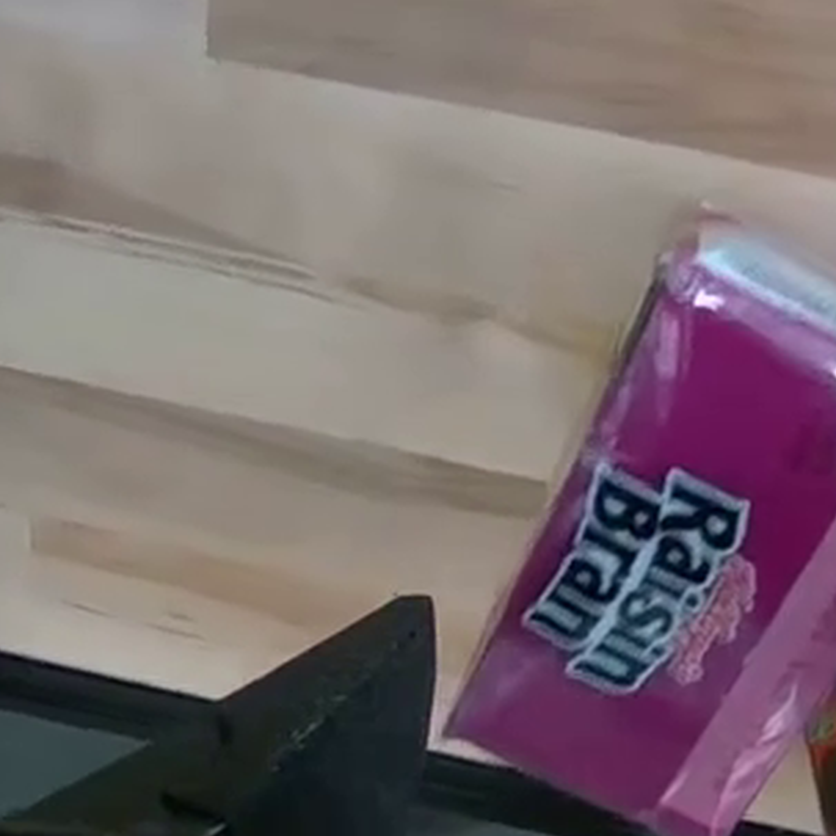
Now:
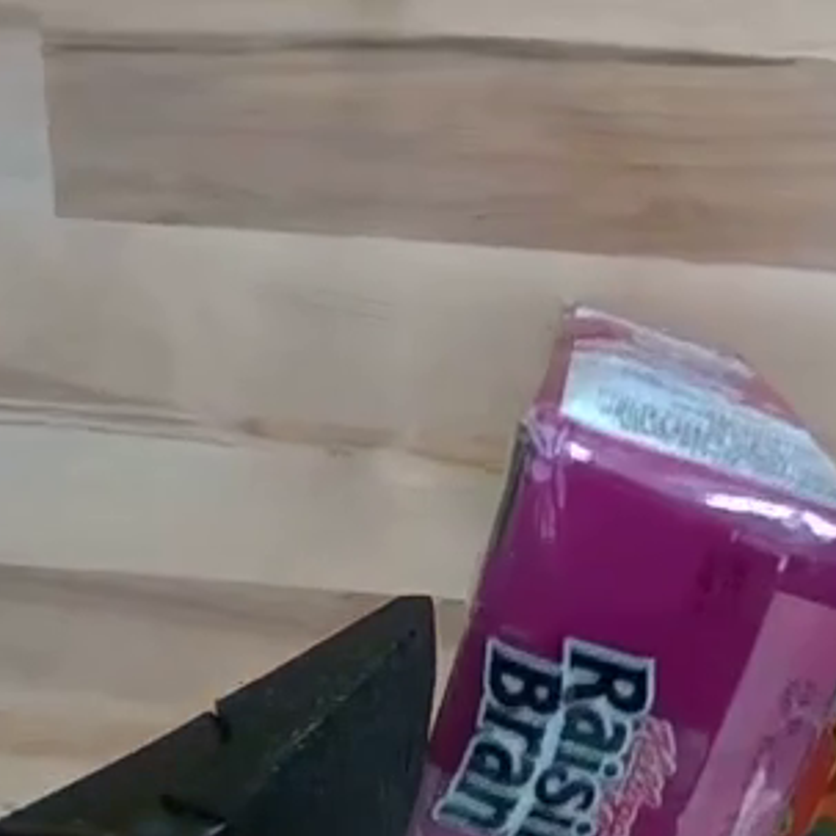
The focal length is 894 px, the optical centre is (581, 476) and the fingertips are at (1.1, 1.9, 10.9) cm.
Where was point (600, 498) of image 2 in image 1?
[722, 344]
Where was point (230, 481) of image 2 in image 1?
[337, 337]
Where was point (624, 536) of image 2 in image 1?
[741, 383]
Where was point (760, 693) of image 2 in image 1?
out of view
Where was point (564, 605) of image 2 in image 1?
[674, 439]
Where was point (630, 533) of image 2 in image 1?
[746, 381]
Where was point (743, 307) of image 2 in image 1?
out of view
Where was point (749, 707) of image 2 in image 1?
[829, 561]
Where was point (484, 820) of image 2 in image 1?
[569, 631]
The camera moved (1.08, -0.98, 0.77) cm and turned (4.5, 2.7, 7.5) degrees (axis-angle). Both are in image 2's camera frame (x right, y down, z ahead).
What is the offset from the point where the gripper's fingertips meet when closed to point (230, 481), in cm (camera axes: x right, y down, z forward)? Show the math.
Match in image 1: (337, 337)
Lens distortion: small
With the camera's turn undone = (337, 337) rotated by (-4.5, -2.7, -7.5) degrees = (282, 442)
Disparity in x = 282 - 230 = 52 px
Pixels from centre = 282 - 581 = -299 px
Depth = (focal length · move right - pixels from centre · move ahead) / disparity = (894 · 1.08 - (-299) · 0.77) / 52 = (965.52 - (-230.23)) / 52 = 1195.75 / 52 = 23.0 cm
Right of the camera = (x - centre x) · depth / focal length = (230 - 581) · 23.0 / 894 = -9.0 cm
Down from the camera = (y - centre y) · depth / focal length = (481 - 476) · 23.0 / 894 = 0.1 cm
Offset = (right, down, depth) - fingertips = (-9.0, 0.1, 23.0) - (1.1, 1.9, 10.9) = (-10.1, -1.8, 12.1) cm
If I closed now, would that point be between the fingertips? no
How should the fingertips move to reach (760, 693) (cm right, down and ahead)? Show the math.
Match in image 1: out of view, so can't triangulate
Depth by eye ≈ 10.5 cm
Right of the camera = (x - centre x) · depth / focal length = (760 - 581) · 10.5 / 894 = 2.1 cm
Down from the camera = (y - centre y) · depth / focal length = (693 - 476) · 10.5 / 894 = 2.5 cm
Offset = (right, down, depth) - fingertips = (2.1, 2.5, 10.5) - (1.1, 1.9, 10.9) = (1.0, 0.6, -0.4) cm
If I closed now, would that point be between the fingertips? yes
